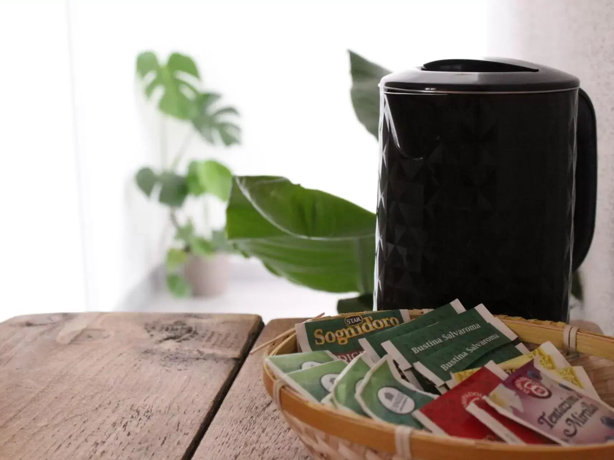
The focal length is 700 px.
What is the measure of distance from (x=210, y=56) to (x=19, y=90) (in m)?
1.14

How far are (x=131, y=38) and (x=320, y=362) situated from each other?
286 cm

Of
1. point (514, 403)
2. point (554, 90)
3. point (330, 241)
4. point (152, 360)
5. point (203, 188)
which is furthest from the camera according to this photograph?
point (203, 188)

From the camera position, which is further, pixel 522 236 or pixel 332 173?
pixel 332 173

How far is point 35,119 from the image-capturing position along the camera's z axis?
2.18 metres

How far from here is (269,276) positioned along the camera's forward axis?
3355mm

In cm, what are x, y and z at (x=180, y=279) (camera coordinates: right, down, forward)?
(-57, 22, 313)

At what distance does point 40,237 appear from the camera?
2.18 meters

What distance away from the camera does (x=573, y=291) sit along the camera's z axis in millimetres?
1003

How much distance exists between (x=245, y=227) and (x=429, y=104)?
373mm

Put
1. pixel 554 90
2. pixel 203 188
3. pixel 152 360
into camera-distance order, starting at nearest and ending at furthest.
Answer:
pixel 554 90 → pixel 152 360 → pixel 203 188

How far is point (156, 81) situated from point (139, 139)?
27 cm

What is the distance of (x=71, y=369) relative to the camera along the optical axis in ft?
2.10

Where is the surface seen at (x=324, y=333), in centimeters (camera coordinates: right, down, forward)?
(1, 8, 52)

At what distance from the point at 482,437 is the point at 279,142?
2.79 m

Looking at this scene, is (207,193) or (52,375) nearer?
(52,375)

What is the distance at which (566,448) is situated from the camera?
1.08ft

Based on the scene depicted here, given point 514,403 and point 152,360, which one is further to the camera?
point 152,360

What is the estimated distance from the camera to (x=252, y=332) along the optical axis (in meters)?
0.76

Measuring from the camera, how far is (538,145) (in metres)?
0.54

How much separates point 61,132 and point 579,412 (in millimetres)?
2291

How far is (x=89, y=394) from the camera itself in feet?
1.91

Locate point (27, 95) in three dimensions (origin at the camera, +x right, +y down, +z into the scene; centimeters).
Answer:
(-87, -42, 214)
